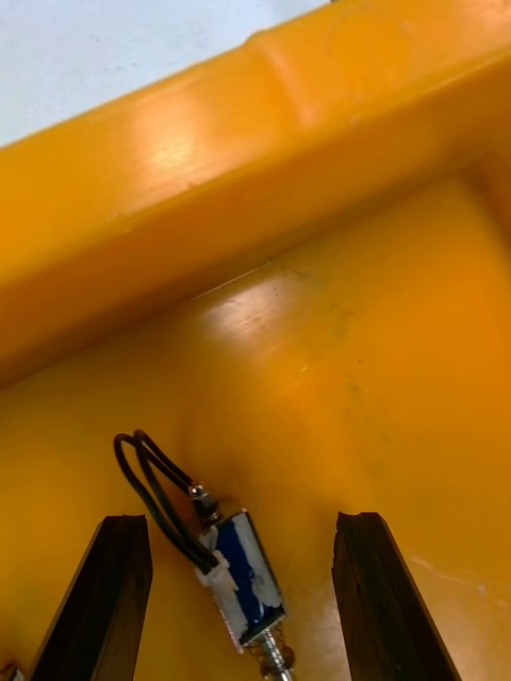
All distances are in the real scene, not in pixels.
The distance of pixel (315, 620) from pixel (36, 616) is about 0.08 meters.
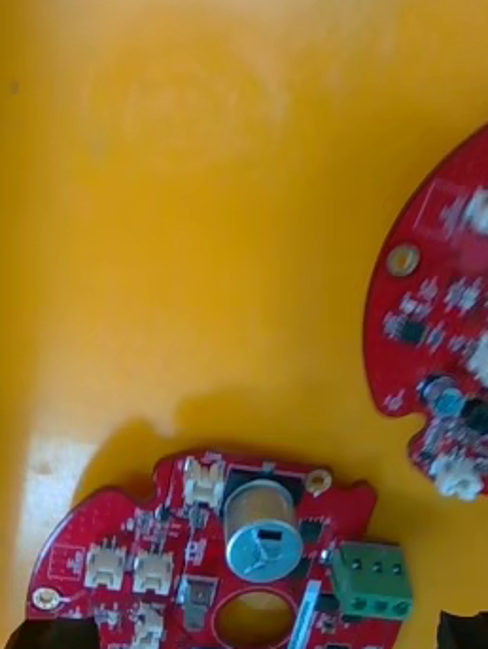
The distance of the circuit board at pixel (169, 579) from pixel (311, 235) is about 0.08 meters.
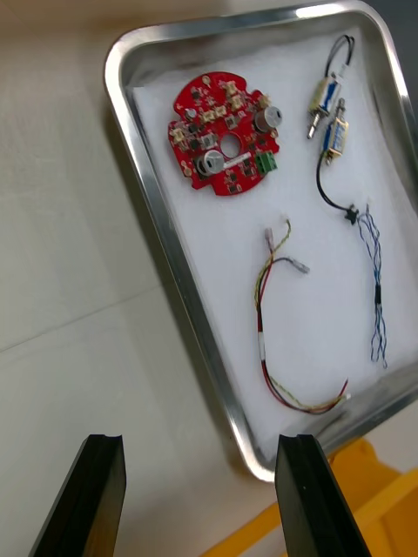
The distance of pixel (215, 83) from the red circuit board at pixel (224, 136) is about 0.04 meters.
